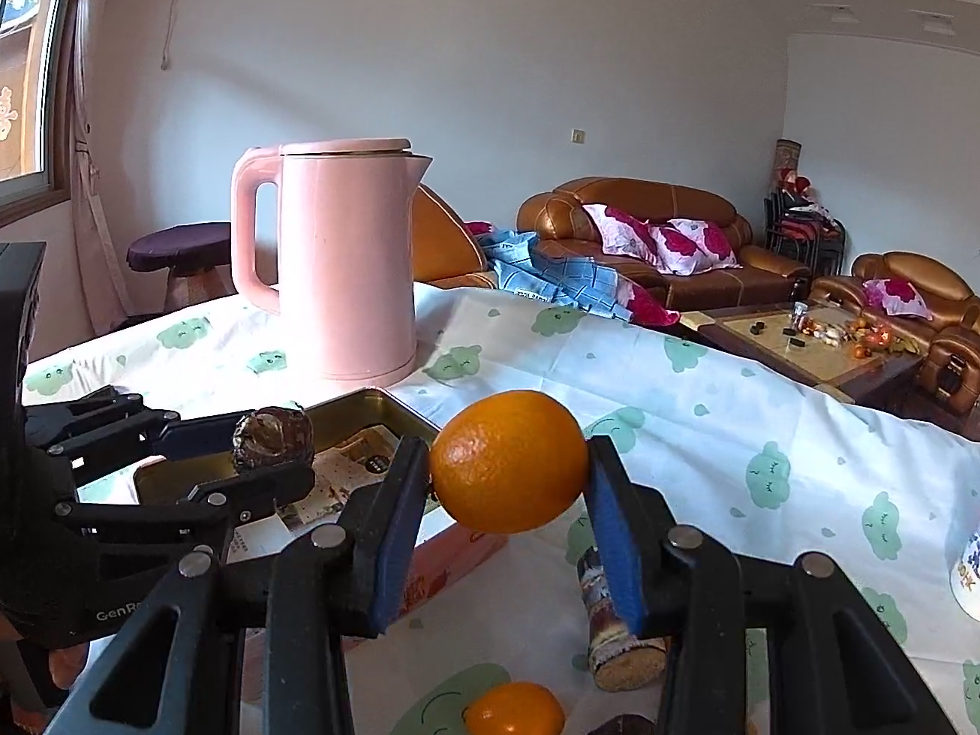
gripper aperture needed for the dimpled round orange at (511, 460)?
around 4 centimeters

Distance from camera: which is greater, the pink kettle or the dimpled round orange at (511, 460)?
the pink kettle

